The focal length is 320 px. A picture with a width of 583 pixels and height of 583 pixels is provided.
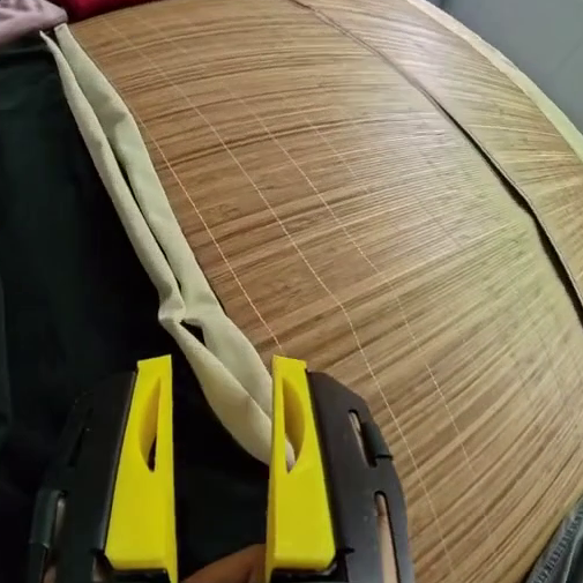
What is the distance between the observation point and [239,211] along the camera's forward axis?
11.33 inches

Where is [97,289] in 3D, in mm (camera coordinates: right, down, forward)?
(-141, -8, 210)

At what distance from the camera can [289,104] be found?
378mm

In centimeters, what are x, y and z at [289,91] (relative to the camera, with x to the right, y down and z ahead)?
(0.8, -26.1, 39.1)

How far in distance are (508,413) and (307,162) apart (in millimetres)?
329

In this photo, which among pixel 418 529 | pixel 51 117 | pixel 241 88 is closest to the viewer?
pixel 418 529

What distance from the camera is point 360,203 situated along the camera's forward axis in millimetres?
330

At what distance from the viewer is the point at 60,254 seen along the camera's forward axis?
21.3 centimetres

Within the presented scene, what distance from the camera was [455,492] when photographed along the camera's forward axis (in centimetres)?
23.5

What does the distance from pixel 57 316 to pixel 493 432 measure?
15.73 inches

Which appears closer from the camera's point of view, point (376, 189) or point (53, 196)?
point (53, 196)

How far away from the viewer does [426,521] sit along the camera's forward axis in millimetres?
217

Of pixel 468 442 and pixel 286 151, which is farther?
pixel 286 151

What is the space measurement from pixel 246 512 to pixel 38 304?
215 millimetres

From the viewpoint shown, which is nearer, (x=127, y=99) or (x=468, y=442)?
(x=468, y=442)

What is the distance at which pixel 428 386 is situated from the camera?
26.7cm

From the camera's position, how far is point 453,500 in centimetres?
23.1

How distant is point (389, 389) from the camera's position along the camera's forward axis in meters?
0.26

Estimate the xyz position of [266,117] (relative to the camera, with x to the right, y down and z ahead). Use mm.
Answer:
(-21, -204, 356)

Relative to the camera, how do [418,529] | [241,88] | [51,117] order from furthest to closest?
[241,88]
[51,117]
[418,529]

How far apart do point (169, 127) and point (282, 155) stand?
12.4cm

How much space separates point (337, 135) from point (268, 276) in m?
0.21

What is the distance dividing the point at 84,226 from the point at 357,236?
0.24 meters
